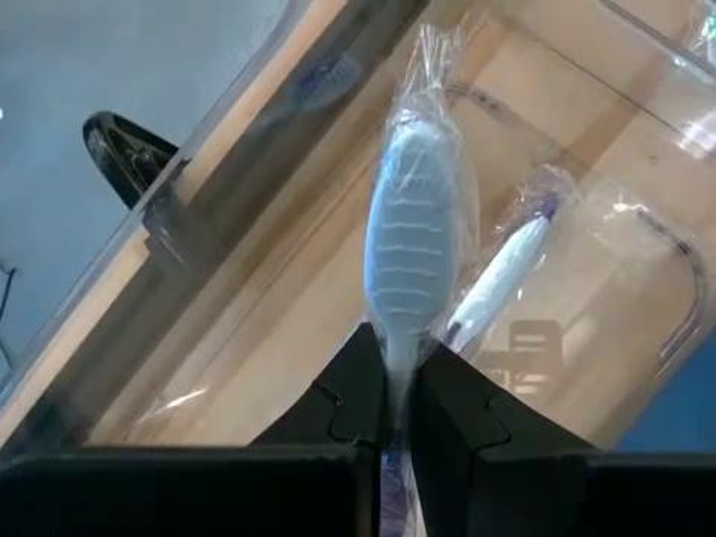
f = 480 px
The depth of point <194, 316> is 8 inches.
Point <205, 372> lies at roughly 8 inches from the camera.
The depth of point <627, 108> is 8 inches.
